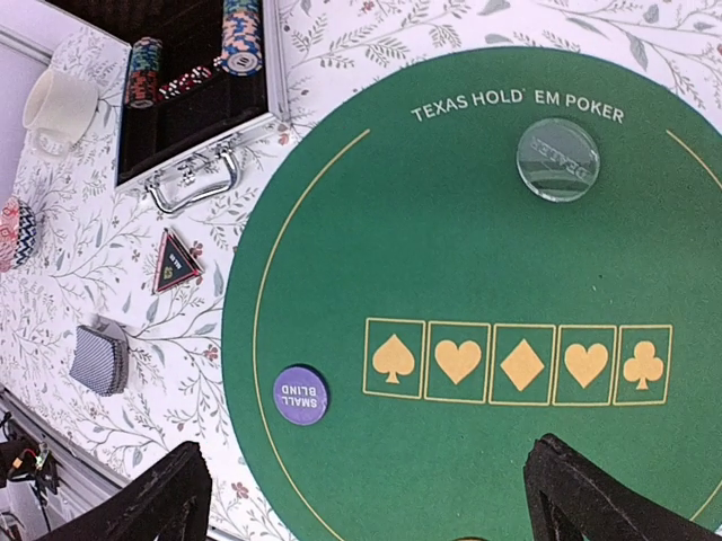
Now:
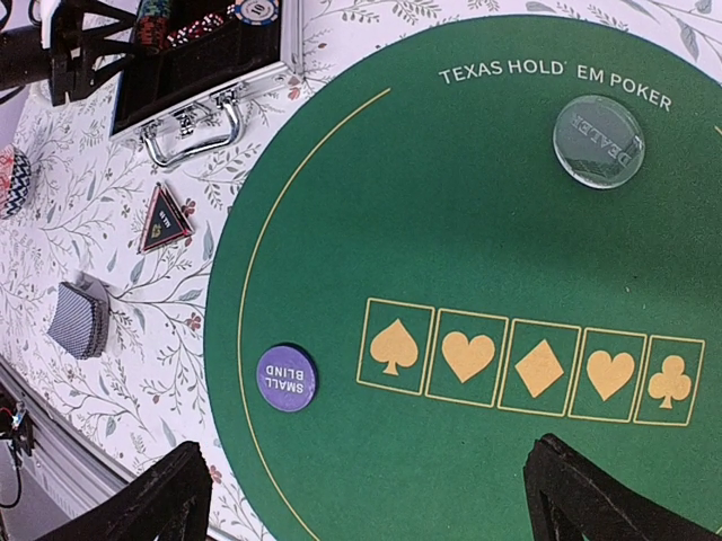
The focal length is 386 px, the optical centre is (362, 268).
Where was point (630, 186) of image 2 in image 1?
[589, 196]
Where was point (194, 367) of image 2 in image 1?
[215, 394]
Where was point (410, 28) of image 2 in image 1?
[382, 71]
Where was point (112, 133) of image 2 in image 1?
[117, 184]
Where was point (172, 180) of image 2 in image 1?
[178, 225]
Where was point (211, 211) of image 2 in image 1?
[218, 251]
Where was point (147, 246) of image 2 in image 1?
[160, 287]
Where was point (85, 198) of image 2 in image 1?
[93, 246]
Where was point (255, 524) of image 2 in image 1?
[283, 533]
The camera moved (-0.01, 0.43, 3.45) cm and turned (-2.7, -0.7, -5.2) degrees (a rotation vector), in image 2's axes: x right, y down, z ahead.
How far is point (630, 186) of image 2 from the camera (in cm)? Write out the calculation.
In image 1: (589, 196)
Lens distortion: too large to triangulate
Depth by eye ≈ 19.4 cm
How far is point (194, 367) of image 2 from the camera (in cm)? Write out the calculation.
In image 1: (215, 394)
Lens distortion: too large to triangulate
Depth by eye ≈ 28.8 cm
